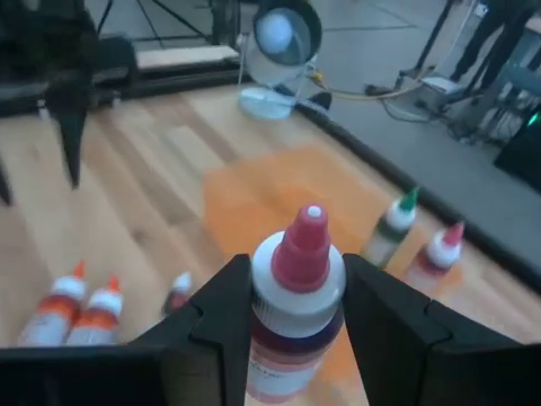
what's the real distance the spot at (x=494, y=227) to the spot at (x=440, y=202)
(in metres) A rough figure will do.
1.78 m
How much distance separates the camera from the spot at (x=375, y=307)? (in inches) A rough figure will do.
3 in
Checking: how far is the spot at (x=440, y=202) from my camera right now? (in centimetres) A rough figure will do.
57 cm
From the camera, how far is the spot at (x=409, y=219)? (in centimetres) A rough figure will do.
39 cm
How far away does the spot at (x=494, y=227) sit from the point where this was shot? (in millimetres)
2050 mm
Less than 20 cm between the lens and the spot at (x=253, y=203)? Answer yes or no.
no
